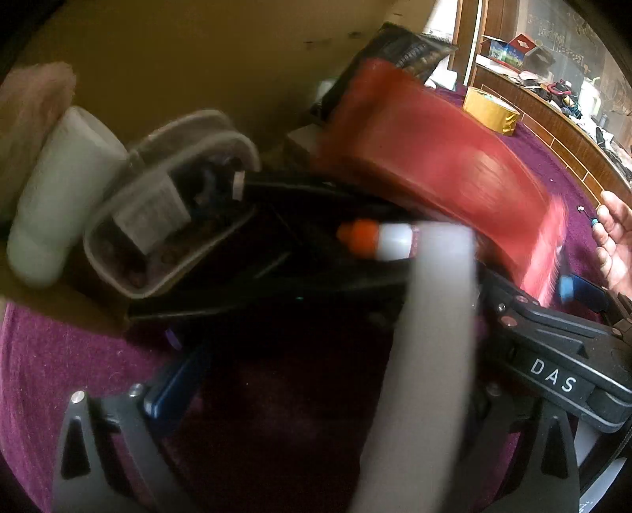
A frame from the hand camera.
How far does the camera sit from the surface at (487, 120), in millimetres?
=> 274 mm
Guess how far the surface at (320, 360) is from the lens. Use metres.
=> 0.106 m
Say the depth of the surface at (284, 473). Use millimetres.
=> 76 mm
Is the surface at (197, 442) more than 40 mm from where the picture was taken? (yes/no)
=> yes
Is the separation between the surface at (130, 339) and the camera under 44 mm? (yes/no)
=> no
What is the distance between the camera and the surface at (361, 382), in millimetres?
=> 99 mm
